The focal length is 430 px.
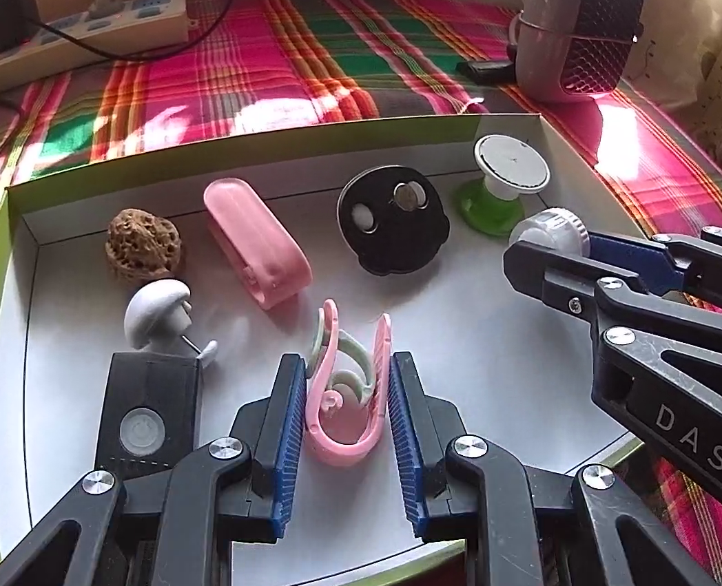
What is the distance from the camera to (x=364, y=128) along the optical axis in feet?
0.521

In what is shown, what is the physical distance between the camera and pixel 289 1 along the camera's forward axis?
33.3cm

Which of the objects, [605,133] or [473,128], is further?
[605,133]

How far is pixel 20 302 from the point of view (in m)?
0.120

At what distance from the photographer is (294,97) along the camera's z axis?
0.225 m

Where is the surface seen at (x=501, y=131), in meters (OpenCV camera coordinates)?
(0.067, -0.075, 0.183)

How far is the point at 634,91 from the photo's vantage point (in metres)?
0.341

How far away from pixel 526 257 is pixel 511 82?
215 millimetres

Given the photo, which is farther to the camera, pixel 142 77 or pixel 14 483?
pixel 142 77

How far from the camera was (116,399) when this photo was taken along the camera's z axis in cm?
9.7

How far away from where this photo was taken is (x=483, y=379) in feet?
0.466

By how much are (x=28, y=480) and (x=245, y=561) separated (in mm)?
74

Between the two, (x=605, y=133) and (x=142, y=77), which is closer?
(x=142, y=77)

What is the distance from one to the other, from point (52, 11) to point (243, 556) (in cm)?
47.2

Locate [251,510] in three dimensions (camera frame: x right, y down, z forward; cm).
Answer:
(-1.9, 4.0, 6.8)

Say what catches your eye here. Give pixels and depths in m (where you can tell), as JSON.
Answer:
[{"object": "walnut", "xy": [142, 245], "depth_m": 0.120}, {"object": "black disc holder", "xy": [391, 221], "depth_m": 0.151}, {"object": "pink case", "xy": [259, 242], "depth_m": 0.133}, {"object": "round button", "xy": [149, 414], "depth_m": 0.097}, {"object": "black charger", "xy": [8, 8]}, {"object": "pink-and-green clip", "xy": [348, 396], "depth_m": 0.115}]

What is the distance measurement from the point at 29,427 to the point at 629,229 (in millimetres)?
238

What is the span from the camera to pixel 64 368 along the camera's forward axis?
119mm
